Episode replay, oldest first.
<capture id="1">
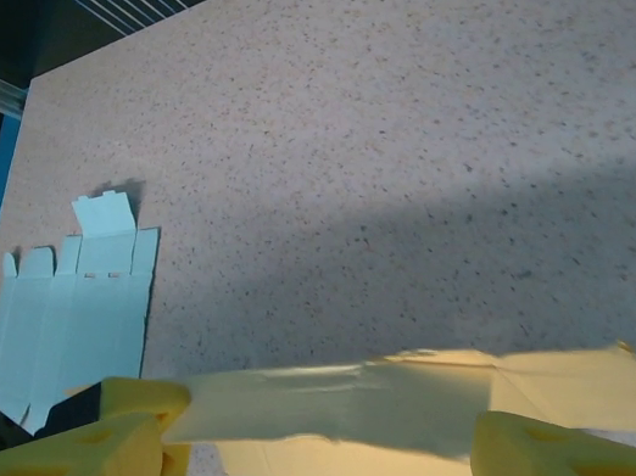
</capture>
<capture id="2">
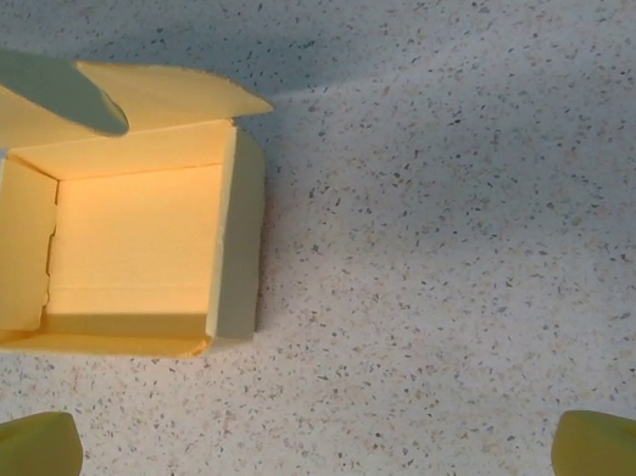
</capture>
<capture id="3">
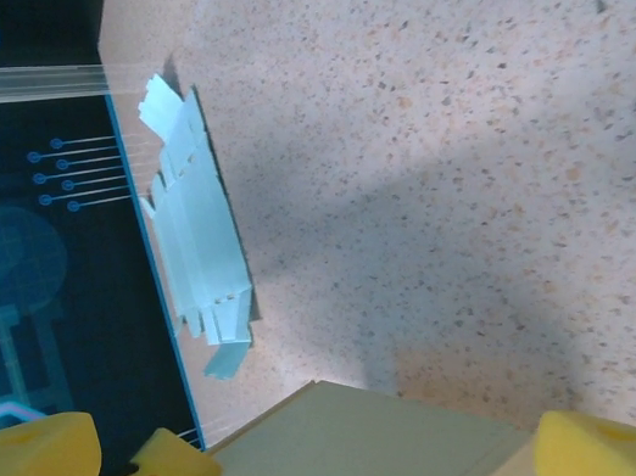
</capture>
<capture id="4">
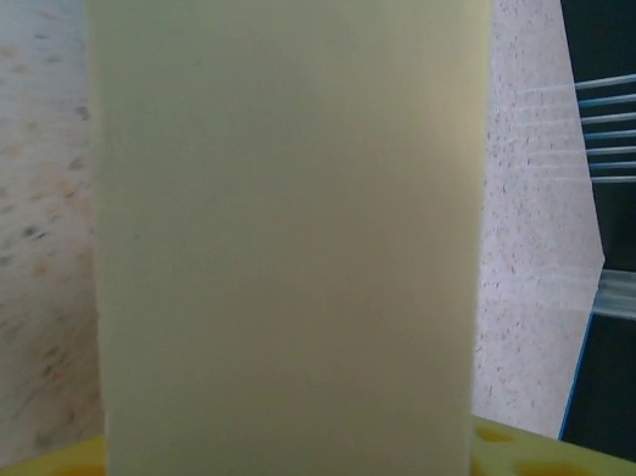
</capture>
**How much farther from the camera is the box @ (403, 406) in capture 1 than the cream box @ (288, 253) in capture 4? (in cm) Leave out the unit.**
10.7

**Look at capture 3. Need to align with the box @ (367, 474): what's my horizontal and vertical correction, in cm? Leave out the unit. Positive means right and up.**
[1.9, -7.0]

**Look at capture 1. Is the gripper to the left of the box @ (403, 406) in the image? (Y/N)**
Y.

